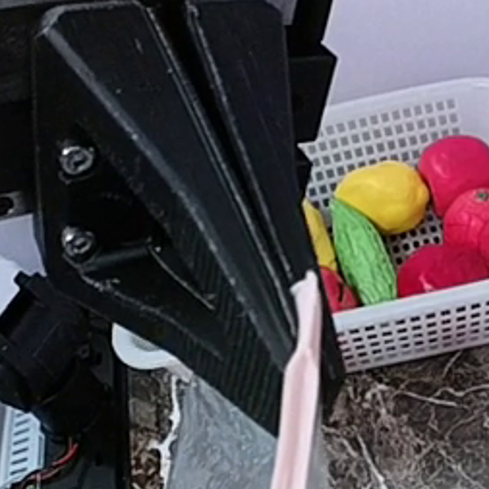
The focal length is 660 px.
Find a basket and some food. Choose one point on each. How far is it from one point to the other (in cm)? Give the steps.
Basket: at (370, 130), depth ≈ 58.7 cm
Food: at (387, 192), depth ≈ 55.4 cm
Difference across the image ≈ 6.7 cm
Depth difference = 58.7 - 55.4 = 3.3 cm
Total distance = √(difference across the image² + depth difference²) = √(6.7² + 3.3²) = 7.5 cm
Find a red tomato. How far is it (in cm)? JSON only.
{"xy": [480, 221], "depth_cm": 49.3}
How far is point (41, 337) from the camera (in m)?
0.452
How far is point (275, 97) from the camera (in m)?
0.110
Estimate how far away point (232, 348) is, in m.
0.101
